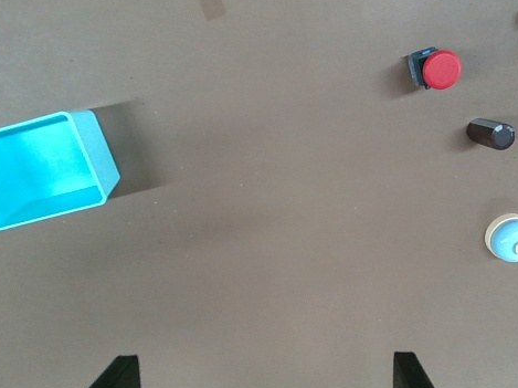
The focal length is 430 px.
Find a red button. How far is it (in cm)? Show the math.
Location: (443, 66)
Opposite edges: (427, 84), (456, 55)
Size in the image = sqrt((456 - 427)^2 + (84 - 55)^2) = 41 px
Real size: about 4.0 cm
Depth = focal length * real size / size in the image = 430 * 4.0 / 41 = 42.0 cm
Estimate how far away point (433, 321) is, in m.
0.63
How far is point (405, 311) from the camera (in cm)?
62.5
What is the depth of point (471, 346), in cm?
65.0
